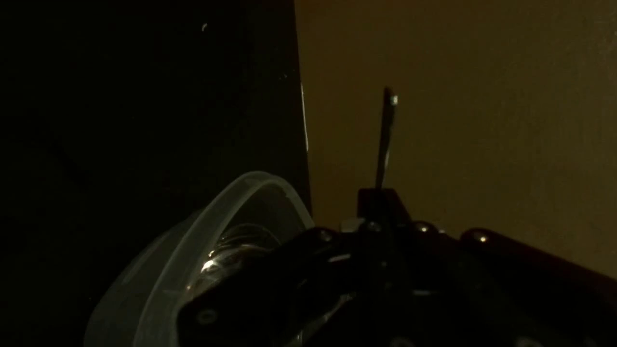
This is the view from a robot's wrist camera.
**Question:** I'm checking: the surface at (x=582, y=91) further than 20 centimetres from the camera?
**Answer:** yes

**Question:** What's farther from the viewpoint: the surface at (x=360, y=120) or the surface at (x=478, y=240)? Reply in plain English.
**Answer:** For the surface at (x=360, y=120) versus the surface at (x=478, y=240), the deeper object is the surface at (x=360, y=120).

**Question:** How far from the camera would you say the surface at (x=317, y=219) is? Reply in plain English.
**Answer:** Relative to the camera, the surface at (x=317, y=219) sits at a depth of 48.8 centimetres.

**Question:** Where along the depth axis is the surface at (x=253, y=67), counting from the camera? Reply in plain English.
**Answer:** In this image, the depth of the surface at (x=253, y=67) is roughly 39.9 centimetres.

**Question:** please estimate depth for the surface at (x=240, y=138)
Reply in plain English.
**Answer:** The surface at (x=240, y=138) appears at a camera distance of 35.4 centimetres.

